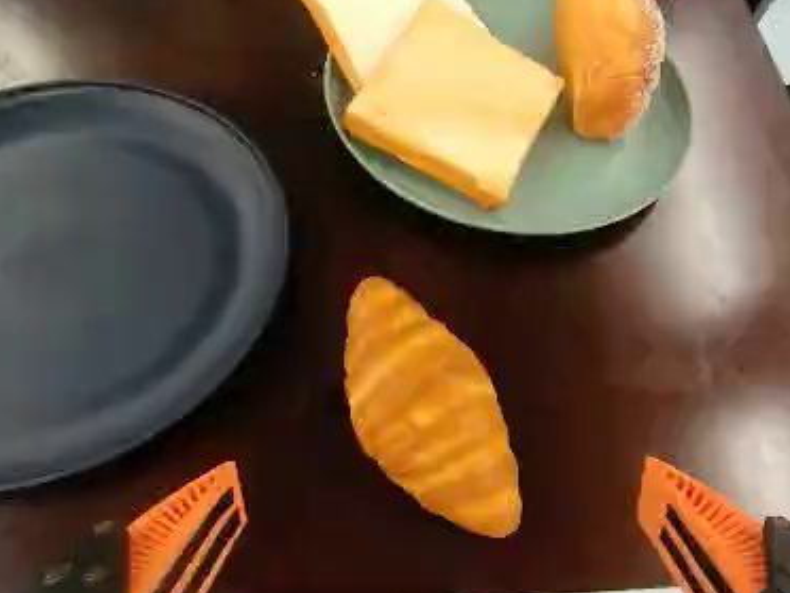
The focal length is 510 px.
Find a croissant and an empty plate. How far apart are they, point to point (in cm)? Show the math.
Croissant: at (432, 413), depth ≈ 22.0 cm
Empty plate: at (35, 283), depth ≈ 26.7 cm
Gap across the image ≈ 22.3 cm
Depth gap = 26.7 - 22.0 = 4.7 cm
Straight-line distance = √(gap across the image² + depth gap²) = √(22.3² + 4.7²) = 22.8 cm
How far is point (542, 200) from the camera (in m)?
0.33
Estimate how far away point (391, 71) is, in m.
0.31
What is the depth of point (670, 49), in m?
0.41
